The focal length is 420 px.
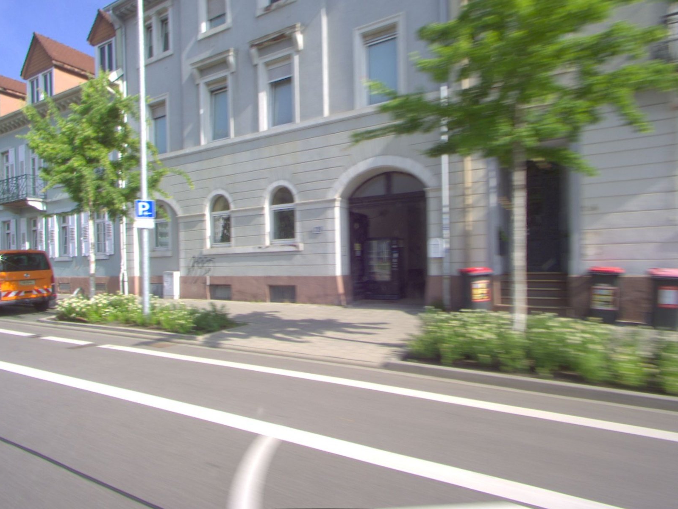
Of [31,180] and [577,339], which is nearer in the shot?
[577,339]

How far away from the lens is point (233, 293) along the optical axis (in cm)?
1373

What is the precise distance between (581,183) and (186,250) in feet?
40.2

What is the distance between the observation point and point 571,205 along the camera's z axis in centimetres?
1003

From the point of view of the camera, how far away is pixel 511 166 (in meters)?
7.38

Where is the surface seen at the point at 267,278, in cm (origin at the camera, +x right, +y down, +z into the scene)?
(-226, 74, 1304)

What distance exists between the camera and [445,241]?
33.9 ft

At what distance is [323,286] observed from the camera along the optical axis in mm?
12052

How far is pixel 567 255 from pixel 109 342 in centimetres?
1038

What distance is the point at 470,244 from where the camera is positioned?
1006 cm

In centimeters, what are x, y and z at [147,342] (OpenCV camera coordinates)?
(-403, 176, 854)

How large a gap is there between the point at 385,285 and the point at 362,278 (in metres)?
0.79

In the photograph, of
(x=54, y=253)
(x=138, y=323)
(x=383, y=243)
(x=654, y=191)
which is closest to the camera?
(x=654, y=191)

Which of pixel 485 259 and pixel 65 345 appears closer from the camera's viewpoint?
pixel 65 345

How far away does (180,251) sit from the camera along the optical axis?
49.4 feet

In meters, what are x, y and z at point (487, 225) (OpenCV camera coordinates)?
(3.50, -0.66, 9.96)

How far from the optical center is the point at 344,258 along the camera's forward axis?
12211 mm

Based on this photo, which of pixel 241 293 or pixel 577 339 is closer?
pixel 577 339

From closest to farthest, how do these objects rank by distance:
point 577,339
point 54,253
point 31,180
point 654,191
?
point 577,339 → point 654,191 → point 54,253 → point 31,180

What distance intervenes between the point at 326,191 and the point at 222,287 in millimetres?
5223

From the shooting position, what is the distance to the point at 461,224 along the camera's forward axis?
10.2 m

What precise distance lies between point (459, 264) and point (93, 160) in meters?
9.66

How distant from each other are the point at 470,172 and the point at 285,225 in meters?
11.1
